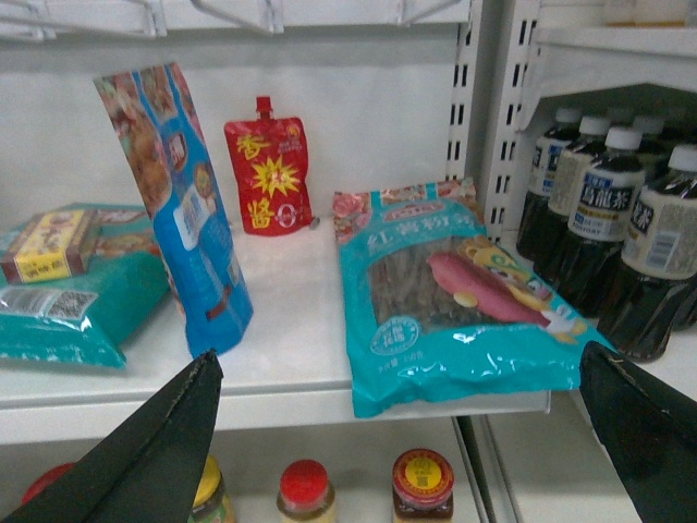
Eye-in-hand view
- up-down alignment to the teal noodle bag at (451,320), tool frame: 5.5 inches down
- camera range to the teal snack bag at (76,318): 13.0 inches
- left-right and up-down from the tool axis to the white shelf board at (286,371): 2.5 inches to the left, then 7.1 inches down
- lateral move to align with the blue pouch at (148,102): 6.0 inches to the left
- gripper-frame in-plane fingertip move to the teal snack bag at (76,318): 8.7 inches to the left, then 5.0 inches down
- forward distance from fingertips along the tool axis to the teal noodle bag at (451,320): 8.1 inches
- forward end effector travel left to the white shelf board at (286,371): 7.6 inches
